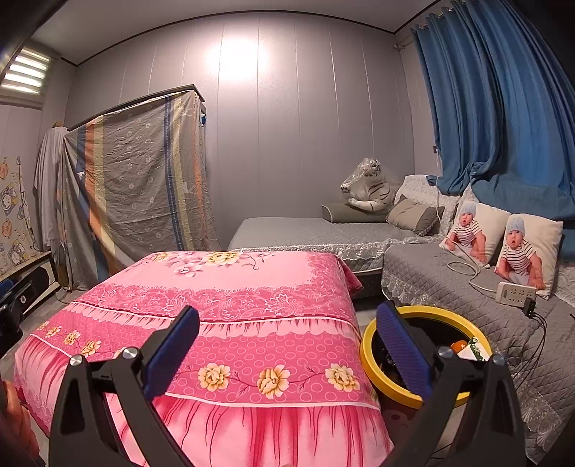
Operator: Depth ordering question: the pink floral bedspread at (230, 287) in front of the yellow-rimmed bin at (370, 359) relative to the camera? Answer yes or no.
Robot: No
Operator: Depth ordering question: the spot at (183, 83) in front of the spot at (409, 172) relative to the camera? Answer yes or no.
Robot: Yes
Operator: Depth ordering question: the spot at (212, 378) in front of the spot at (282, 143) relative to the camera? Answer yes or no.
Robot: Yes
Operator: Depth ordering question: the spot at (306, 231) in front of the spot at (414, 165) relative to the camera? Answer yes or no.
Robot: Yes
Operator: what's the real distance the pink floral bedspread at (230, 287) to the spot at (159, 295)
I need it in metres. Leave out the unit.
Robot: 0.19
